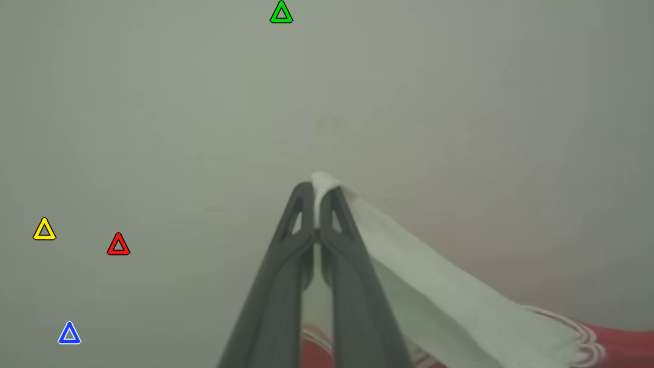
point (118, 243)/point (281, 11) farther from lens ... point (118, 243)
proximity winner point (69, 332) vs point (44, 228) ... point (44, 228)
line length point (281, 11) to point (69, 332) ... 44.6 cm
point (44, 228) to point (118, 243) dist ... 7.9 cm
